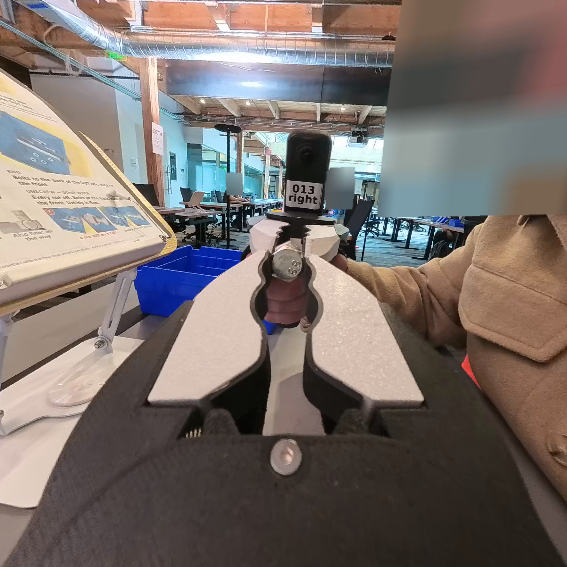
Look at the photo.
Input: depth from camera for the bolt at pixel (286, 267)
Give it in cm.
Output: 12.8
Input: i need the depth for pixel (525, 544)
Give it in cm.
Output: 4.2
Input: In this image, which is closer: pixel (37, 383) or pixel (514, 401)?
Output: pixel (514, 401)
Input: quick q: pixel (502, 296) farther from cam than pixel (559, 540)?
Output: yes
